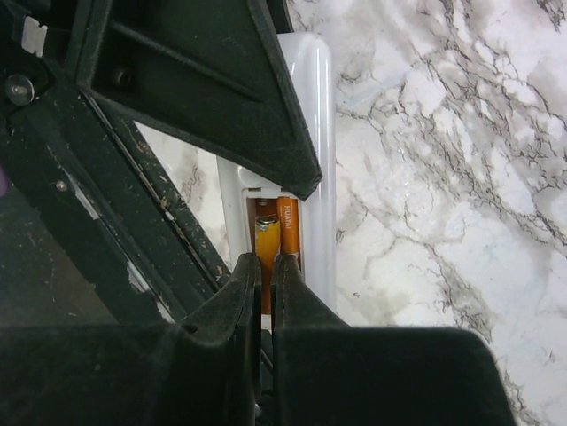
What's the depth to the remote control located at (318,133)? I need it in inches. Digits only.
5.1
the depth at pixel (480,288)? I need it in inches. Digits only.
14.1
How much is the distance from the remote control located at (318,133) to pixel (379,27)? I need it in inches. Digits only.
9.3
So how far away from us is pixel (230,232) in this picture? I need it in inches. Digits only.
6.0
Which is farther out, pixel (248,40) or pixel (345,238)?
pixel (345,238)
